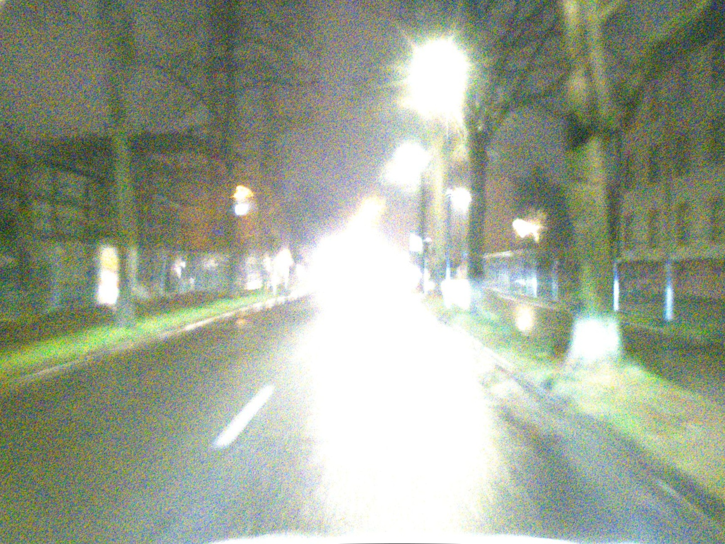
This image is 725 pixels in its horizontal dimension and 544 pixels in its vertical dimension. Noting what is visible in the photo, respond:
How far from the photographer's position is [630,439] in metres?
6.44

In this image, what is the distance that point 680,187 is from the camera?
35.4 metres

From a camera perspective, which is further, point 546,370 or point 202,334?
point 202,334

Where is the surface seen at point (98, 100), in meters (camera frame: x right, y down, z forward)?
(-5.67, -3.50, 15.98)

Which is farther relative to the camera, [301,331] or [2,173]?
[2,173]

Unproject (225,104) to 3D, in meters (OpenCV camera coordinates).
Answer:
(-5.42, -6.37, 29.37)

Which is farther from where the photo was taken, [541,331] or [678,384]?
[541,331]

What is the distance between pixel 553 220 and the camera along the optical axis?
982 cm

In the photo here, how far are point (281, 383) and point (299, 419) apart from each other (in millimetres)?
2679

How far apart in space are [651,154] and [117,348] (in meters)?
33.7

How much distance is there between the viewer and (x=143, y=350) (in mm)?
13975

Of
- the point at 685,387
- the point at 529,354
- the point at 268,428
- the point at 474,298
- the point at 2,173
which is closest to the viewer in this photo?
the point at 268,428

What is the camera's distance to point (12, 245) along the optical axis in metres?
31.4

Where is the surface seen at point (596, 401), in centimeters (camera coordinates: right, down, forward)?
(251, 132, 775)

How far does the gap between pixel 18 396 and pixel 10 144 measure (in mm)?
29533

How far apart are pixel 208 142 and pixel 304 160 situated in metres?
4.15

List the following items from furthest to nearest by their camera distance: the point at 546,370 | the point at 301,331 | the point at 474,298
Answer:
the point at 474,298
the point at 301,331
the point at 546,370

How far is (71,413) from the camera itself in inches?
326

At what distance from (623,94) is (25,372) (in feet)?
29.6

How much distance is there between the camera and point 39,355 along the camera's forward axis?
11.9 metres

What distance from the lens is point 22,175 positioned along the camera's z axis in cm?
4282

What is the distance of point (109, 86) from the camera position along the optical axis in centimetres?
1611

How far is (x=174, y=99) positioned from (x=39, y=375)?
69.7 feet
